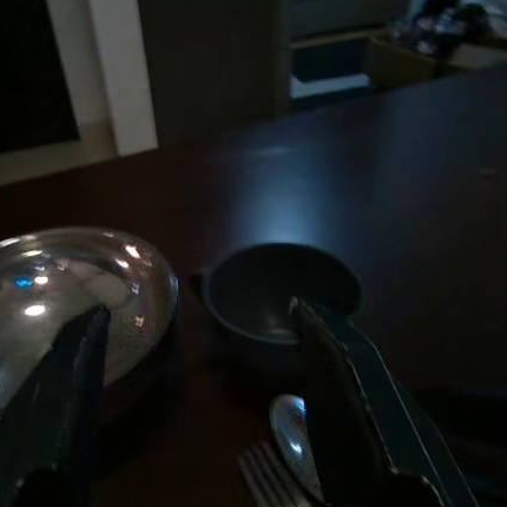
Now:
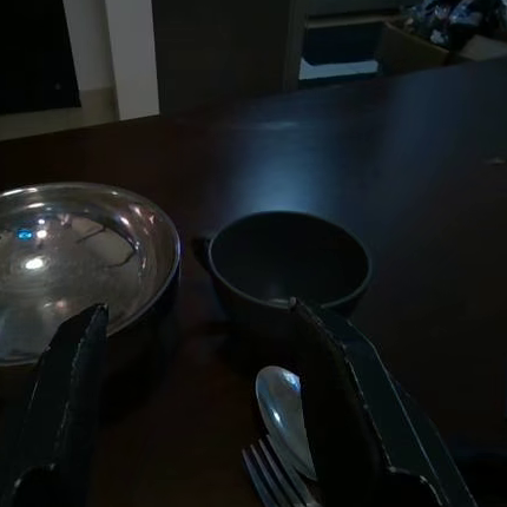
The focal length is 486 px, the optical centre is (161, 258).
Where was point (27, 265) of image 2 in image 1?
[29, 312]
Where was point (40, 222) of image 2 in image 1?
[39, 269]
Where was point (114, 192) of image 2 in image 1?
[110, 234]
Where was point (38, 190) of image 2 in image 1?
[35, 237]
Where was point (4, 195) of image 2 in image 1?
[2, 245]
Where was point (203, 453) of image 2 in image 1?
[212, 493]
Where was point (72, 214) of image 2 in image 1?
[70, 258]
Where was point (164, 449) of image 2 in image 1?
[173, 492]
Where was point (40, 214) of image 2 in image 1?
[39, 261]
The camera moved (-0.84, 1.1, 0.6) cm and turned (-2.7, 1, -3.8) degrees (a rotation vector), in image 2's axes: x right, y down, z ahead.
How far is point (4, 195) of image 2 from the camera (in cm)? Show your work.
Match in image 1: (2, 245)
Lens distortion: small
With the camera's turn undone = (2, 245) rotated by (2.7, -1, 3.8) degrees = (-6, 211)
Parallax in y = 211 - 195 = 16 px
Pixels from centre = 211 - 258 = -47 px
Depth = (focal length * move down - pixels from centre * move ahead) / parallax = (486 * 1.1 - (-47) * 0.6) / 16 = (534.6 - (-28.2)) / 16 = 562.8 / 16 = 35.2 cm
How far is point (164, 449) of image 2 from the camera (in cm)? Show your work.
Match in image 1: (173, 492)
Lens distortion: small
With the camera's turn undone = (173, 492) rotated by (2.7, -1, 3.8) degrees = (150, 464)
Parallax in y = 464 - 449 = 15 px
Pixels from centre = 464 - 258 = 206 px
Depth = (focal length * move down - pixels from centre * move ahead) / parallax = (486 * 1.1 - 206 * 0.6) / 15 = (534.6 - 123.6) / 15 = 411 / 15 = 27.4 cm
